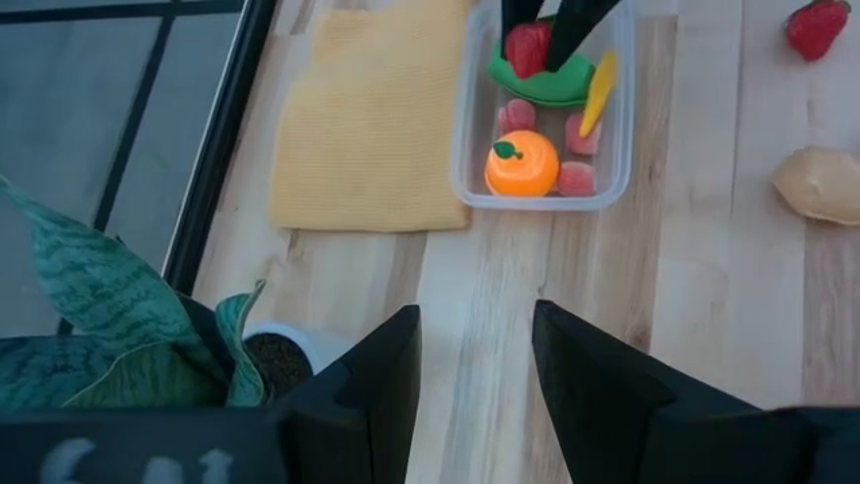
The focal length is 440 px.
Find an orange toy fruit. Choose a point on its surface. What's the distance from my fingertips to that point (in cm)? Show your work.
Where the fingertips would meet: pixel (474, 323), depth ≈ 11.0 cm
Orange toy fruit: pixel (523, 162), depth ≈ 30.5 cm
Ahead = object depth − fingertip depth = 30.5 − 11.0 = 19.5 cm
Right of the fingertips ≈ 5.2 cm
Down from the fingertips ≈ -7.9 cm
Total distance = √(ahead² + right² + down²) = √(19.5² + 5.2² + (-7.9)²) = 21.7 cm
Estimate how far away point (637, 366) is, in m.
0.07
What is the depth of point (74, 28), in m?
2.07
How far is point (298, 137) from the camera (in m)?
0.39
